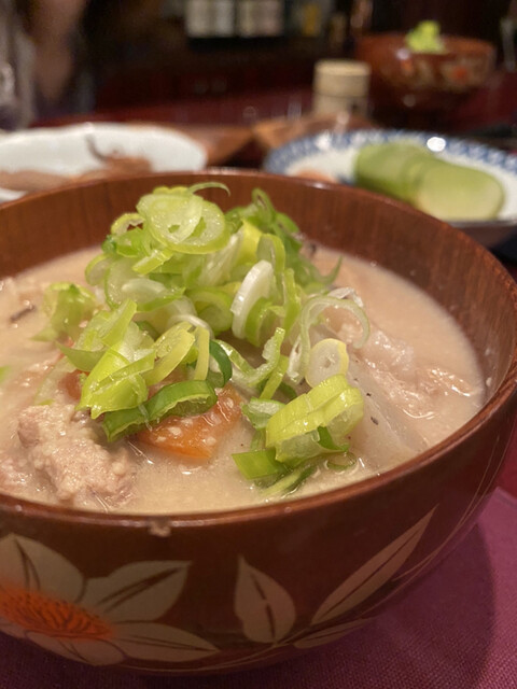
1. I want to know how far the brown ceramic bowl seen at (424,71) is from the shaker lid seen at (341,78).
roughly 71 mm
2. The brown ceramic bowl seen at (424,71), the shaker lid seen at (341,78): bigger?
The brown ceramic bowl, I'd say.
